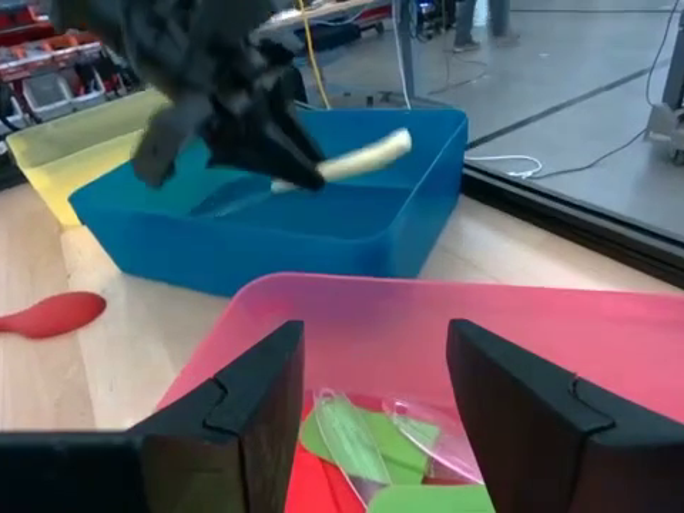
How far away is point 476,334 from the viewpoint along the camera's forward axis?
0.096m

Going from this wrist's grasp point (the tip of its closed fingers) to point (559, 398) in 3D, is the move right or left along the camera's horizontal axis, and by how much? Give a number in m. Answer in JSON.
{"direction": "right", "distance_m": 0.024}

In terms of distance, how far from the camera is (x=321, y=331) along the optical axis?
0.223m

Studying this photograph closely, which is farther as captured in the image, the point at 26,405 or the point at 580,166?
the point at 580,166

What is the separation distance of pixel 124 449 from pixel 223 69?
30.1 centimetres

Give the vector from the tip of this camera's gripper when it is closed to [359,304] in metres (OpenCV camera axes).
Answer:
(0.000, 0.003, 0.103)

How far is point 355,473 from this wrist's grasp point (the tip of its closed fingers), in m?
0.107

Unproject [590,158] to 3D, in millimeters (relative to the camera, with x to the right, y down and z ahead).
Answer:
(1155, -455, 2166)

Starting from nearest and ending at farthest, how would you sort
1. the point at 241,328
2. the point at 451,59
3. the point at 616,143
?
the point at 241,328
the point at 616,143
the point at 451,59

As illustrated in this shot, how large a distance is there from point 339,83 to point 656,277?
3303mm

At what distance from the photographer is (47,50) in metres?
1.792

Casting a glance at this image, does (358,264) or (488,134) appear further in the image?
(488,134)

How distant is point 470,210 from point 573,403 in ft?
1.019

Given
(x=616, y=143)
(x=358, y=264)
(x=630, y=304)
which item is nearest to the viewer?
(x=630, y=304)

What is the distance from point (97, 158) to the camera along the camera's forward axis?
43.7cm

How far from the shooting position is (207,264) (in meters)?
0.293

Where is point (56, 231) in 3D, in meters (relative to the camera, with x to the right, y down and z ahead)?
(-0.285, -0.025, 0.448)

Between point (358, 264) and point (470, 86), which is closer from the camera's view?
point (358, 264)

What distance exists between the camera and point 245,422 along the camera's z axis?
0.198ft

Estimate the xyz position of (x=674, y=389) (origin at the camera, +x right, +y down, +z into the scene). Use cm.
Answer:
(13.6, 5.5, 19.1)

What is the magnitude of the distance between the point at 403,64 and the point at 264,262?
295.0 centimetres

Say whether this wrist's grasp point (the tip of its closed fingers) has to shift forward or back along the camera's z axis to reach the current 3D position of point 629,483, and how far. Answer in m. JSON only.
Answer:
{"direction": "back", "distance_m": 0.058}

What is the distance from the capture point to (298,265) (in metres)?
0.254

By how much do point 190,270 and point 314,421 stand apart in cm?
14.8

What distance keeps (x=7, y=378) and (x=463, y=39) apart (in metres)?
4.155

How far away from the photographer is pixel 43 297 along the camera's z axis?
352 millimetres

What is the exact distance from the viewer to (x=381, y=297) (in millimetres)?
208
